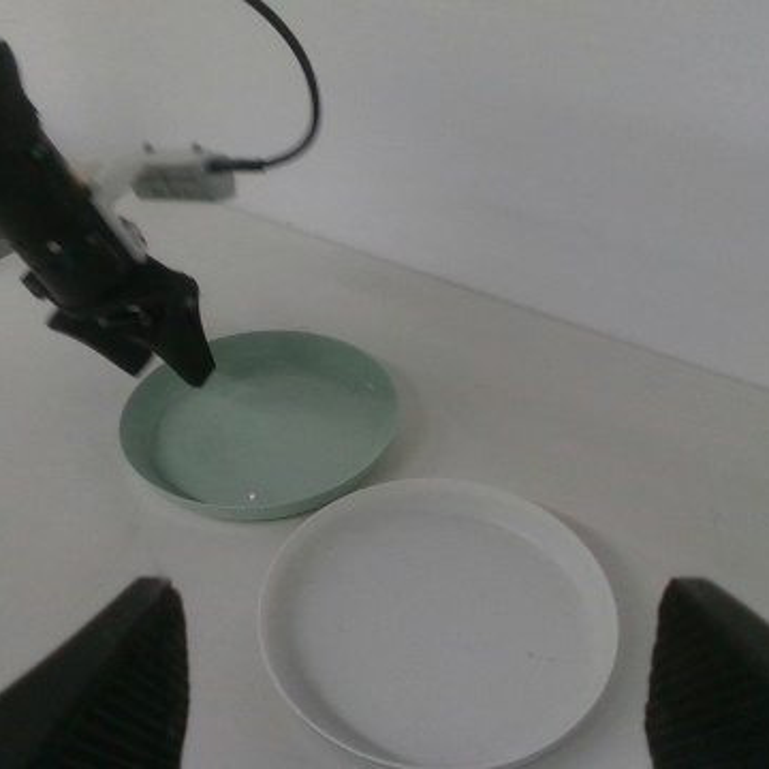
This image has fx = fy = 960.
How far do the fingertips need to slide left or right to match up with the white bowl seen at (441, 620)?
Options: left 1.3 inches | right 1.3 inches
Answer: right 1.3 inches
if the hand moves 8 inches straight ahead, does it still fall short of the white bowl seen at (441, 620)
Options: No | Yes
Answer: Yes
